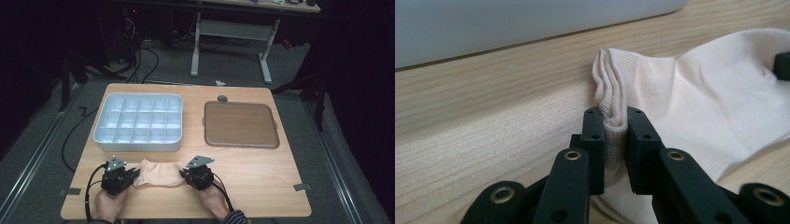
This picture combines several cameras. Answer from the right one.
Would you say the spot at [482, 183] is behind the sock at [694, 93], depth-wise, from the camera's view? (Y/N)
N.
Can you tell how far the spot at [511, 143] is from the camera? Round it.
Its depth is about 11 cm.
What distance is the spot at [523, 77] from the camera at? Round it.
Maybe 13 cm.
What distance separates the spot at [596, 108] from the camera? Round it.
Roughly 10 cm from the viewpoint.
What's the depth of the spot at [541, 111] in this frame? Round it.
Depth: 12 cm.
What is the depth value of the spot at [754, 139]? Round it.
12 cm from the camera.
